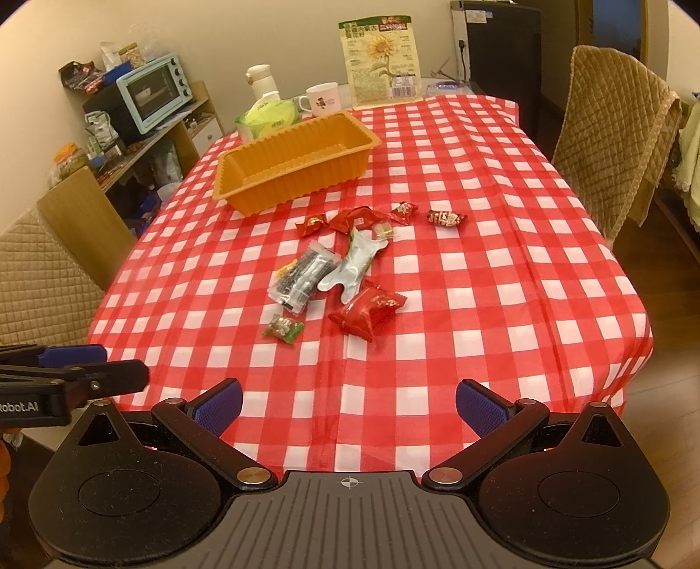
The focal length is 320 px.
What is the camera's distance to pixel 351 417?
27.0 cm

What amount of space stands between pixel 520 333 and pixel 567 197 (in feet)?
0.92

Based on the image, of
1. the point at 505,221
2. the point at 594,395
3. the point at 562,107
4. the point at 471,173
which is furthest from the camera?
the point at 562,107

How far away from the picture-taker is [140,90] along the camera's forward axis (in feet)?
3.17

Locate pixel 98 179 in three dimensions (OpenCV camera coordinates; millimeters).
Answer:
(-906, -444, 859)

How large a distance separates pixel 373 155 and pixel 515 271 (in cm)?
36.1

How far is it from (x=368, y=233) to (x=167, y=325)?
11.75 inches

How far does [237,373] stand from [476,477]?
0.31 m

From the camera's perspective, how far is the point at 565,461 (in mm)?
54

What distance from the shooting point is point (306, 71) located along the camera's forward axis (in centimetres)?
124.7

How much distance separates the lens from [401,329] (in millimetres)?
323

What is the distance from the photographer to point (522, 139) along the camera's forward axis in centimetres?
53.8

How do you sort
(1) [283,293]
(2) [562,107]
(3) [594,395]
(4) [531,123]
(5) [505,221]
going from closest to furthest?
(3) [594,395]
(1) [283,293]
(5) [505,221]
(4) [531,123]
(2) [562,107]

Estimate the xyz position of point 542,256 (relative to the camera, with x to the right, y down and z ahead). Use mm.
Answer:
(233, -56, 344)

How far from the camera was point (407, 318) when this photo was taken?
330mm

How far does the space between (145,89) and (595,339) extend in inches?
66.18

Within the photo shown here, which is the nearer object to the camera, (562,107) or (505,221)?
(505,221)

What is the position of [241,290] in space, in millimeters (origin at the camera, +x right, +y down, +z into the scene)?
(-139, -16, 409)

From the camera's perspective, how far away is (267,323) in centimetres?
36.4

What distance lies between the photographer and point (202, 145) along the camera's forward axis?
4.362 ft

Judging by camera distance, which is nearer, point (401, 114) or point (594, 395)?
point (594, 395)

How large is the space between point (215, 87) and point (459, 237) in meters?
1.59

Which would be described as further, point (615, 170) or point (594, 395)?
point (615, 170)
